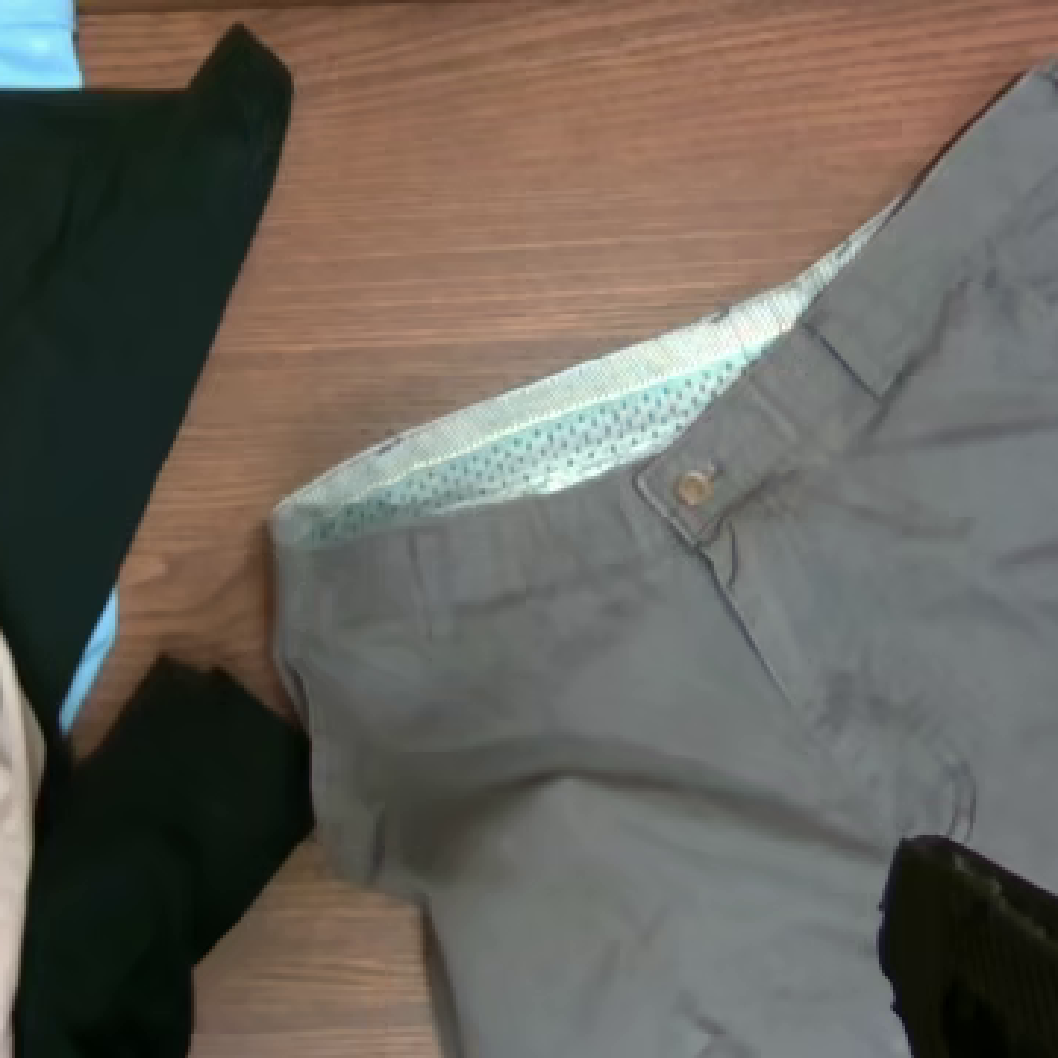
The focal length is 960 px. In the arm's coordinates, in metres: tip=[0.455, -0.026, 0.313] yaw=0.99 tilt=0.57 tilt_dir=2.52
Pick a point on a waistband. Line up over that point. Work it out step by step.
Waistband: at (495, 548)
Going straight down, the gripper lands at: (410, 696)
Gap right in the image ≈ 0.037 m
Gap up in the image ≈ 0.065 m
Image right, in the arm's axes = (cos(yaw), sin(yaw)) = (cos(0.99), sin(0.99)) = (0.549, 0.836)
Image up, in the arm's axes = (-sin(yaw), cos(yaw)) = (-0.836, 0.549)
Move = gap right * image right + gap up * image up = 0.037 * (0.549, 0.836) + 0.065 * (-0.836, 0.549) = (-0.034, 0.067) m
Target = tip + move = (0.455, -0.026) + (-0.034, 0.067) = (0.421, 0.041) m
Length of the move = sqrt((-0.034)^2 + 0.067^2) = 0.075 m
Already lined up (within 0.02 m)? 0.075 >= 0.02, so no
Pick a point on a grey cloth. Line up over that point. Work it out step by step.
Grey cloth: at (938, 589)
Going straight down, the gripper lands at: (410, 696)
Gap right in the image ≈ 0.233 m
Gap up in the image ≈ 0.050 m
Image right, in the arm's axes = (cos(yaw), sin(yaw)) = (cos(0.99), sin(0.99)) = (0.549, 0.836)
Image up, in the arm's axes = (-sin(yaw), cos(yaw)) = (-0.836, 0.549)
Move = gap right * image right + gap up * image up = 0.233 * (0.549, 0.836) + 0.050 * (-0.836, 0.549) = (0.086, 0.222) m
Target = tip + move = (0.455, -0.026) + (0.086, 0.222) = (0.541, 0.196) m
Length of the move = sqrt(0.086^2 + 0.222^2) = 0.238 m
Already lined up (within 0.02 m)? 0.238 >= 0.02, so no
